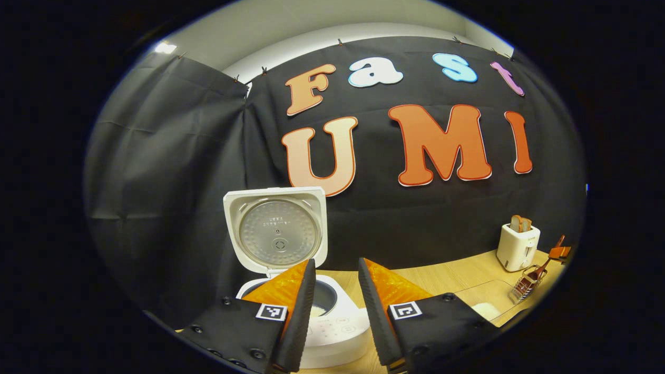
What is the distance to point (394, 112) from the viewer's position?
0.493 meters

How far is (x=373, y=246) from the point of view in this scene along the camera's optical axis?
579 mm

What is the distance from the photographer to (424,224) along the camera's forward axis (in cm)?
50.8

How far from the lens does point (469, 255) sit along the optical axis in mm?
467

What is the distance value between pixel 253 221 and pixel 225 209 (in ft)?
0.239

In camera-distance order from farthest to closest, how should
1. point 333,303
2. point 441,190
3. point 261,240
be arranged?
point 441,190, point 261,240, point 333,303

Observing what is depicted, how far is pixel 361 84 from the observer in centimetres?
55.6

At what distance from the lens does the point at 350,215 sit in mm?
583

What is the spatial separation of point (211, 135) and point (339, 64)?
72.8 cm

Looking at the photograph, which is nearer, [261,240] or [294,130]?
[261,240]

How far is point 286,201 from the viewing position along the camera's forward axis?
1.199ft

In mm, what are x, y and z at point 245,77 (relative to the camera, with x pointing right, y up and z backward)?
(-651, 944, -883)

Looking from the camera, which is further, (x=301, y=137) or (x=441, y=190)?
(x=301, y=137)

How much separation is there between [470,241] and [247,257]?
747 mm

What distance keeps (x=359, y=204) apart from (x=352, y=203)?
2.4 centimetres

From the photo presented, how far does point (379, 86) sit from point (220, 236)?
958mm

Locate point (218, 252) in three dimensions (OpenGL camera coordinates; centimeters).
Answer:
(-48.7, -31.5, -55.0)

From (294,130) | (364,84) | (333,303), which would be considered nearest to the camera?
(333,303)

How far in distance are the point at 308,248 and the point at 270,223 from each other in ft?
0.404

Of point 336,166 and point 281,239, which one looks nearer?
point 281,239

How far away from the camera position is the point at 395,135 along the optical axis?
0.502 metres

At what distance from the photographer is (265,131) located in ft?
2.555

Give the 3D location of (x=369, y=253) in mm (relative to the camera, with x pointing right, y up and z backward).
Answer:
(140, -287, -590)
